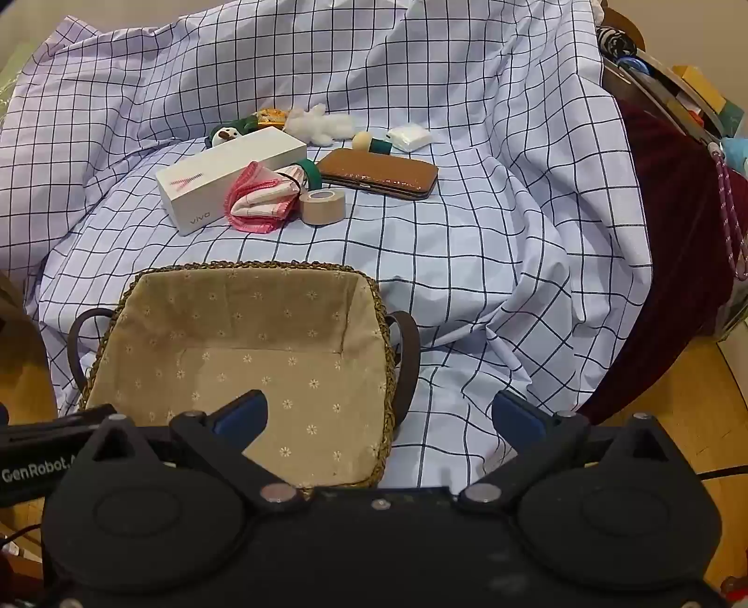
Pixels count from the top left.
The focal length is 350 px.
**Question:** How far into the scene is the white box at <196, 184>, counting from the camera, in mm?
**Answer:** 326 millimetres.

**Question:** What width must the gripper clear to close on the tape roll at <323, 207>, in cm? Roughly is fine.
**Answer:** 4 centimetres.

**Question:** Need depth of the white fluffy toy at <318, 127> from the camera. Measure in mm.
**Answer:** 481 millimetres.

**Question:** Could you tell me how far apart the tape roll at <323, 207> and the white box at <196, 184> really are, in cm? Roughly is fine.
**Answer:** 15 centimetres.

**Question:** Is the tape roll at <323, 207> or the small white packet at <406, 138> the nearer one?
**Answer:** The tape roll.

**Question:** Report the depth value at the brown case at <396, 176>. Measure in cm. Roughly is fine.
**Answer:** 40 centimetres.

